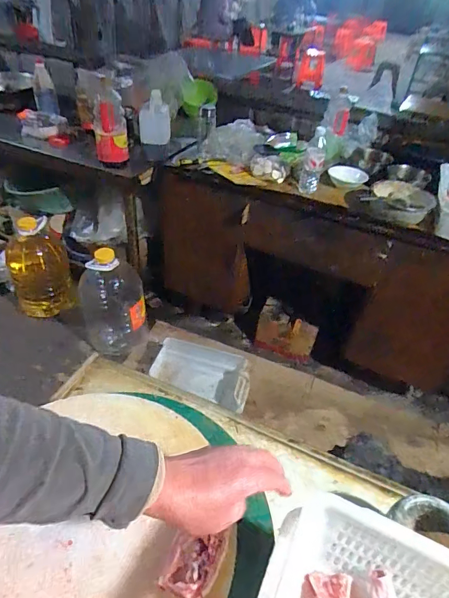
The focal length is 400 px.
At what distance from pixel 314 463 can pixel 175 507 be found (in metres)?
0.432

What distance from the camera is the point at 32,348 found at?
1978 mm

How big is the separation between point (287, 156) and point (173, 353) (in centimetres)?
104.1

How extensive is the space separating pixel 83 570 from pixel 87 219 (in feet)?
5.194

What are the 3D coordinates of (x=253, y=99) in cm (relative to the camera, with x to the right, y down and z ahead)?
(18.0, -123.6, 248.0)

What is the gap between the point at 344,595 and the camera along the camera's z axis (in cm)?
43.4

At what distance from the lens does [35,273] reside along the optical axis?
1.976m

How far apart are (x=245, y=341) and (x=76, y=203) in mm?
1081

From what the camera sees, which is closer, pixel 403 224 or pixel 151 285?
pixel 403 224

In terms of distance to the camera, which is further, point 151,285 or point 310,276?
point 151,285

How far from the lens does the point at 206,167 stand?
1729 millimetres

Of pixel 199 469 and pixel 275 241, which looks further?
pixel 275 241

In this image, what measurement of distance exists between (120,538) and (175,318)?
1.748 meters

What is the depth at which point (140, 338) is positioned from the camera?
197.0 cm

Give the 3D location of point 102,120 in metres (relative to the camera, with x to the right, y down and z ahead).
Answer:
(-0.514, -0.748, 1.676)

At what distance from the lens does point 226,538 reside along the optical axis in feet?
1.672

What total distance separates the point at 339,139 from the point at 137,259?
117.1 centimetres

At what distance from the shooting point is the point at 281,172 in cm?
170.7

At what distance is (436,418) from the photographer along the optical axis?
1948 millimetres

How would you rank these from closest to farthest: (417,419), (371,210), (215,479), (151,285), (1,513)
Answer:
(1,513) < (215,479) < (371,210) < (417,419) < (151,285)

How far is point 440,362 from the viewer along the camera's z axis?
1847 mm

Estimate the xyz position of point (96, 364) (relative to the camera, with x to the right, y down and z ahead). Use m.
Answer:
(-0.268, 0.137, 0.838)

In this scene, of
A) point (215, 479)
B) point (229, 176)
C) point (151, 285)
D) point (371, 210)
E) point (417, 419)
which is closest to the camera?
point (215, 479)
